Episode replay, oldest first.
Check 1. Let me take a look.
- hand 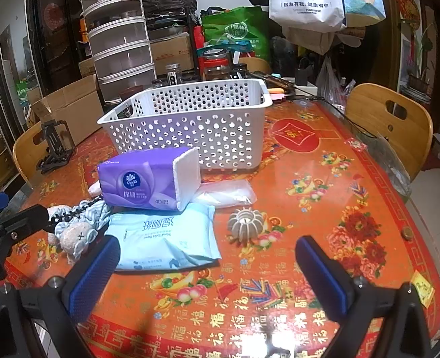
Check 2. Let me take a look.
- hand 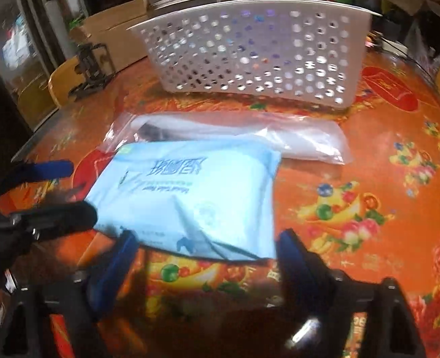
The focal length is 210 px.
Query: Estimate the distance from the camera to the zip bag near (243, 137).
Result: Roughly 16.6 cm from the viewpoint.
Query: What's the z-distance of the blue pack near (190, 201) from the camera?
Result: The blue pack near (190, 201) sits about 11.7 cm away.
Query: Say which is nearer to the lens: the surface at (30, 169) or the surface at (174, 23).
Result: That would be the surface at (30, 169).
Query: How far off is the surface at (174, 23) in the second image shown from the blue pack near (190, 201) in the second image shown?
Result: Straight line: 19.8 cm.
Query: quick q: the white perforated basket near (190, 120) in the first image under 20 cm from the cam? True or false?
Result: False
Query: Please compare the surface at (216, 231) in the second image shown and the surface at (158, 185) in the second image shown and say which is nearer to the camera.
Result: The surface at (216, 231) in the second image shown.
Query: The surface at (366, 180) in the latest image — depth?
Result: I'd estimate 14.6 cm.
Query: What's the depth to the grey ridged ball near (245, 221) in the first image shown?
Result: The camera is 24.4 cm from the grey ridged ball near (245, 221) in the first image shown.
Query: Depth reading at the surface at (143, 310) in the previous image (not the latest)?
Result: The camera is 18.7 cm from the surface at (143, 310) in the previous image (not the latest).
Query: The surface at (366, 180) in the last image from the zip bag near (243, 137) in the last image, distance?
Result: 11.4 cm
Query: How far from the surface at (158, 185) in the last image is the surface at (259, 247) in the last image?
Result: Just about 7.3 cm.
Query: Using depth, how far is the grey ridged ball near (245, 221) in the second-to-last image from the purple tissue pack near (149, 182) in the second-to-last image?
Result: That's roughly 12.4 cm.
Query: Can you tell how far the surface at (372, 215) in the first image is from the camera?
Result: Roughly 25.3 cm from the viewpoint.
